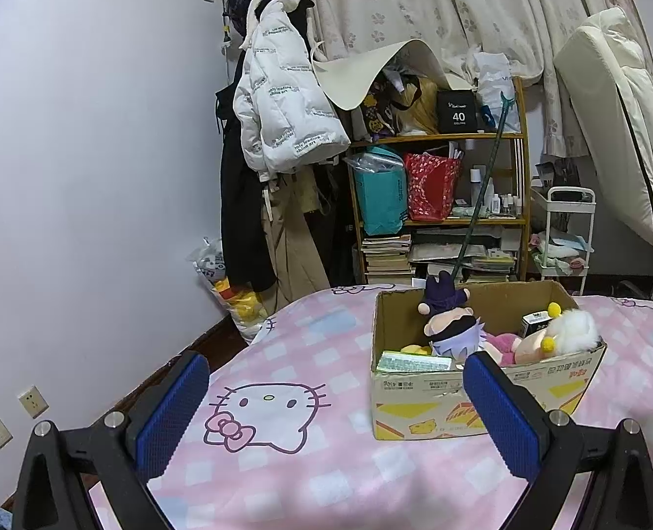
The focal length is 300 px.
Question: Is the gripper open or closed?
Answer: Wide open

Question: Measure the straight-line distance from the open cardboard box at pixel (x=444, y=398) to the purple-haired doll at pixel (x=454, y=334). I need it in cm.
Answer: 8.1 cm

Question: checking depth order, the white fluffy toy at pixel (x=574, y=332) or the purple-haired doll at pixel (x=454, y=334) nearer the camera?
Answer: the white fluffy toy

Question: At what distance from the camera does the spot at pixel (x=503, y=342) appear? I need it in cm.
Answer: 30.2 cm

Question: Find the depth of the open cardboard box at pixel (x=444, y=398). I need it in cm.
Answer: 23.6 cm

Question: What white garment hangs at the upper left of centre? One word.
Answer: Jacket

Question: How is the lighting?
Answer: The room is evenly and brightly lit.

